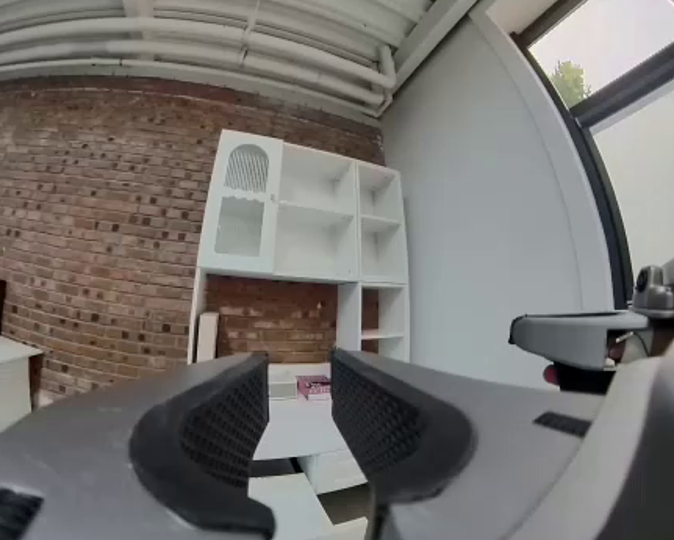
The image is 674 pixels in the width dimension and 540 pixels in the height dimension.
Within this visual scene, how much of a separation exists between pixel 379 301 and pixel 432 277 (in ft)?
1.07

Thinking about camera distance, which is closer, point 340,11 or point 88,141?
point 88,141

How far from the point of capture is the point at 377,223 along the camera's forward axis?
124.5cm

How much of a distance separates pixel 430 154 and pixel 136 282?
1.79 meters

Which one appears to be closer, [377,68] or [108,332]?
[108,332]

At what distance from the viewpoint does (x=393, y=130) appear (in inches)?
64.23

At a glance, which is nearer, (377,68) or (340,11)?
(340,11)

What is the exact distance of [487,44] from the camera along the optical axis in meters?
0.85

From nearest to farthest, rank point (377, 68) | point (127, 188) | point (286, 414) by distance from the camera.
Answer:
point (286, 414), point (127, 188), point (377, 68)

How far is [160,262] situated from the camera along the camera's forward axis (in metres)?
0.98

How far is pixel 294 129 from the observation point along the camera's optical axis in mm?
1404

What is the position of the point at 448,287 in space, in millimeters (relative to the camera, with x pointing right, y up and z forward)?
(576, -99, 1210)

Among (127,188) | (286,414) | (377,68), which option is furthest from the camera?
(377,68)

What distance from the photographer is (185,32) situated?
0.70m

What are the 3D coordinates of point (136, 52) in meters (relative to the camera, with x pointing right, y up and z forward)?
(-1.154, 1.261, 0.710)

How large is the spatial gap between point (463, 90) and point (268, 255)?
1.40 metres

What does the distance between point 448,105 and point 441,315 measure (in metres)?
1.21

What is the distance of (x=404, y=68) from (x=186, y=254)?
1.85 metres

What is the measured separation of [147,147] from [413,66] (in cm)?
183.0

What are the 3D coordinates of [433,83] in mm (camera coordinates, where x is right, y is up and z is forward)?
(695, 1190, 1241)

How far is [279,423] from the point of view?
0.69 m

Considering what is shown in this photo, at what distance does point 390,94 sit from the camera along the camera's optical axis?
1393 mm

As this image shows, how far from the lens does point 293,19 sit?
102.6 cm
